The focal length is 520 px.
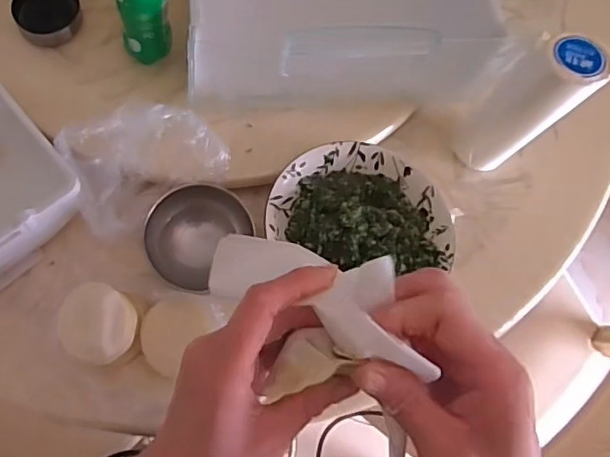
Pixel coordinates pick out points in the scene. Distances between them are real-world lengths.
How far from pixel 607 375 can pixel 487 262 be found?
39.7 centimetres

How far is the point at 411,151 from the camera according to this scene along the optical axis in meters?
0.71

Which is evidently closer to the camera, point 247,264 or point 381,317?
point 381,317

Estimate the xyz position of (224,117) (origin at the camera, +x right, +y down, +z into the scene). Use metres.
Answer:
(-0.103, -0.139, 0.618)

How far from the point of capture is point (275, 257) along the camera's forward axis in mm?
298

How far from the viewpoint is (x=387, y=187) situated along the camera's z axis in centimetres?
63.9

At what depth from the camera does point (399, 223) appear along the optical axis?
2.019 ft

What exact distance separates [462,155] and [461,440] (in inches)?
20.34

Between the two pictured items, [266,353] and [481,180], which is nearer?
[266,353]

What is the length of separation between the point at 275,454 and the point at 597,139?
650mm

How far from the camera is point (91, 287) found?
1.646 ft

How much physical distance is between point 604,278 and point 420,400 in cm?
136.2

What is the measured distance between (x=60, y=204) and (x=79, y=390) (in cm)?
20.0

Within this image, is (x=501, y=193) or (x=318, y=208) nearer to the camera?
(x=318, y=208)

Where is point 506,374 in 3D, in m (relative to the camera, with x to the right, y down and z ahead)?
(0.084, 0.062, 0.253)

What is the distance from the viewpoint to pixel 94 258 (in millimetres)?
576

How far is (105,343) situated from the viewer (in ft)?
1.61

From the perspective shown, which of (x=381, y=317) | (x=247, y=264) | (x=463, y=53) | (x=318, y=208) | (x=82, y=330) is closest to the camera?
(x=381, y=317)

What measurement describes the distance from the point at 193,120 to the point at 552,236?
465 millimetres

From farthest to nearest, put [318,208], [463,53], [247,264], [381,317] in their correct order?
[463,53] → [318,208] → [247,264] → [381,317]

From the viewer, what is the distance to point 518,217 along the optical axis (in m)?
0.71

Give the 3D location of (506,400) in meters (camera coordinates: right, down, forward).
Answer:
(0.083, 0.073, 0.253)

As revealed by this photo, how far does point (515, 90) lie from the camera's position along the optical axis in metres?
0.59
